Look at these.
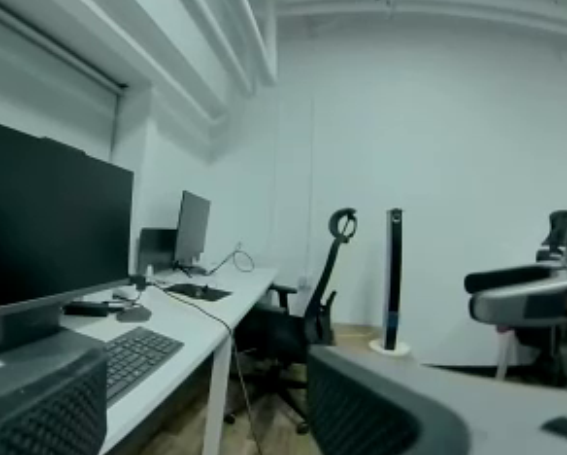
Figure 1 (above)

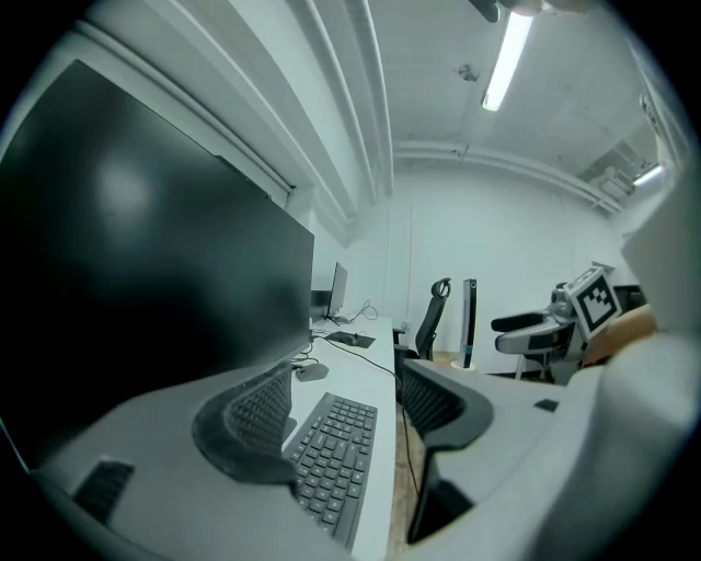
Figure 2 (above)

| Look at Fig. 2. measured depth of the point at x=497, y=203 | 1.75 meters. |
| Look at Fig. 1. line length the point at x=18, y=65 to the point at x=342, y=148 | 2.19 meters. |
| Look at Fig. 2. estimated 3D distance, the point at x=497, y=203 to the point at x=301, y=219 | 2.58 meters. |
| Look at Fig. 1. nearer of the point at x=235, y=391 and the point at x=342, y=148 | The point at x=235, y=391. |
